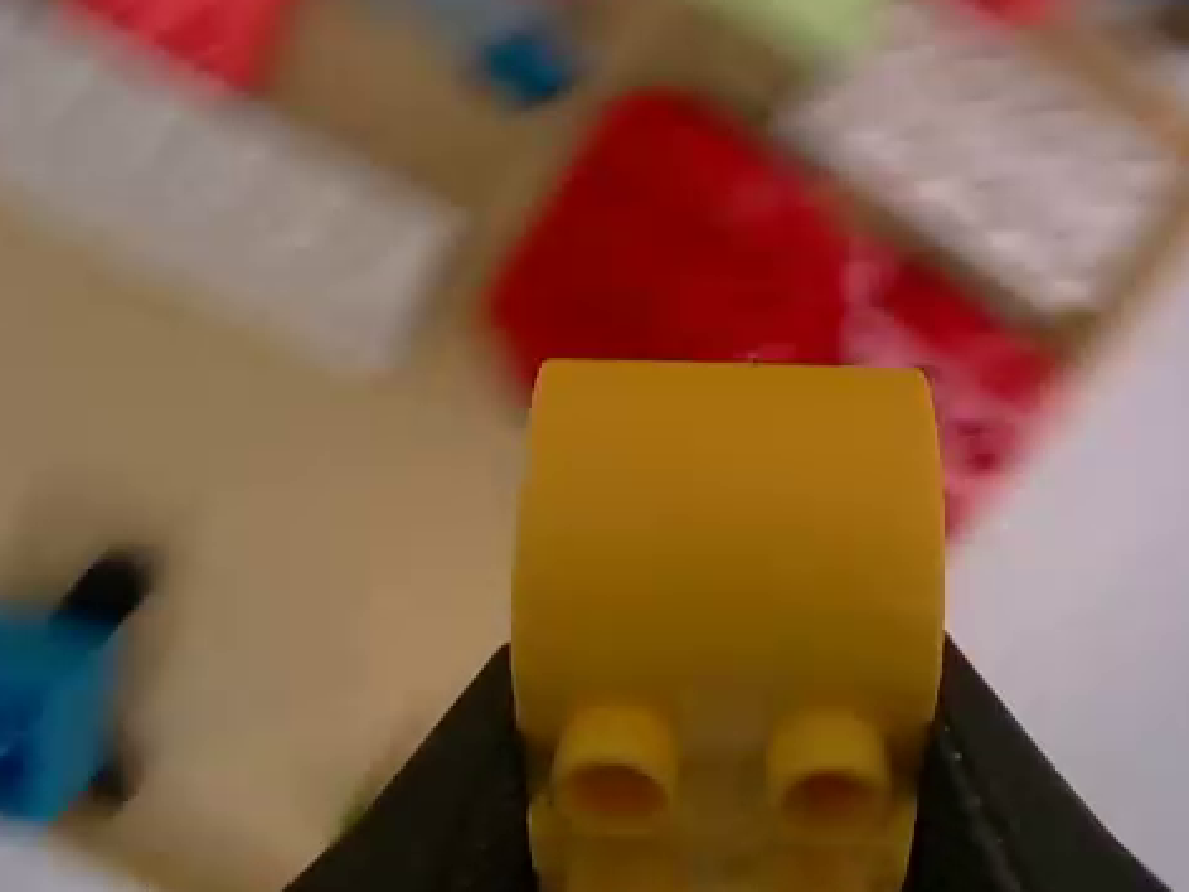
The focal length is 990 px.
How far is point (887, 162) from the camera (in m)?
0.171
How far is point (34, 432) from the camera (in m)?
0.198
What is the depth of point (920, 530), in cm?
7.7
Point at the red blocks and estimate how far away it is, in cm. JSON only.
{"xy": [671, 253], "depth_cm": 17.2}
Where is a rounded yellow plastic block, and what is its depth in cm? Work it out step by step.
Pixel: (731, 540)
Endpoints: (510, 646), (943, 646)
Apparent span = 943 - 510 = 433 px
Actual span ≈ 3.3 cm
Distance = focal length · actual span / apparent span = 990 · 3.3 / 433 = 7.5 cm
